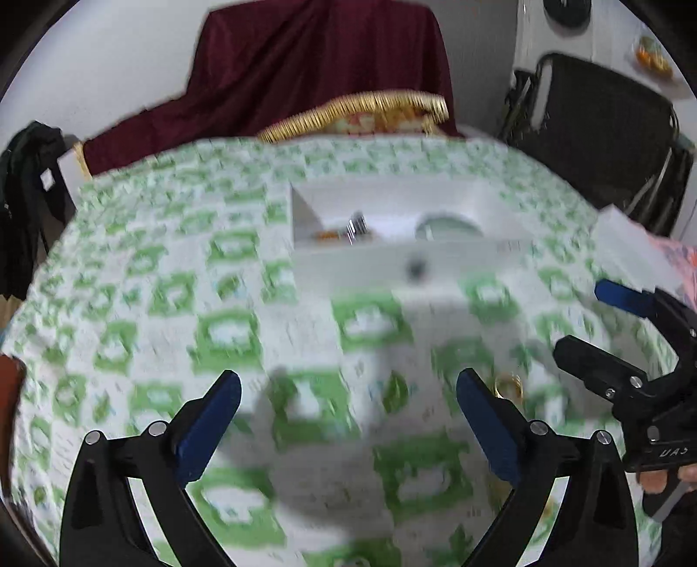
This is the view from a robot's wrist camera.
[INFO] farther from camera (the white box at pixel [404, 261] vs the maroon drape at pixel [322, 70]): The maroon drape
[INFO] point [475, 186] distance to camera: 0.226 metres
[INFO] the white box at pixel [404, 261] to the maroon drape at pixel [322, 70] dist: 0.390 metres
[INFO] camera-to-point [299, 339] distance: 0.154 metres
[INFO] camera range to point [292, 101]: 0.356 metres
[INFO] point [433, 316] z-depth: 0.168 metres
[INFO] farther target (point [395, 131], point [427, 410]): Point [395, 131]
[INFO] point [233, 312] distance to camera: 0.163 metres
